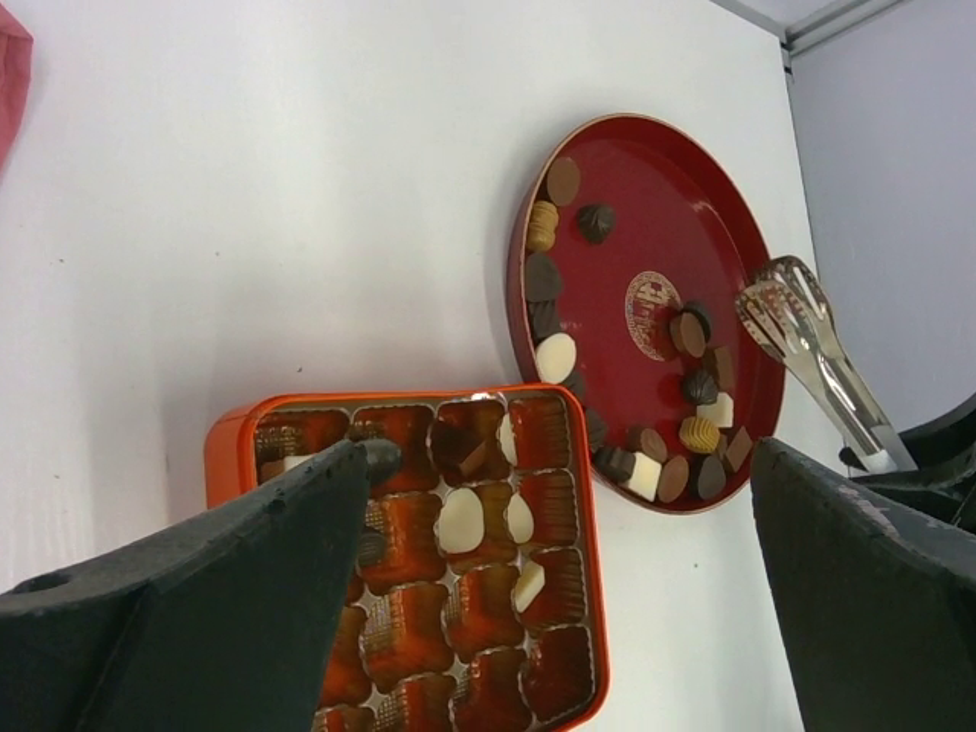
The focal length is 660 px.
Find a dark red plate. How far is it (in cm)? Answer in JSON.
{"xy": [682, 252], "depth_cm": 54.9}
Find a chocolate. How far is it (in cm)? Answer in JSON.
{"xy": [597, 217], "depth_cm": 46.3}
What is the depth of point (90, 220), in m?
0.28
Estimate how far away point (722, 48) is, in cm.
64.2
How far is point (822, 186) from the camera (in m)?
0.79
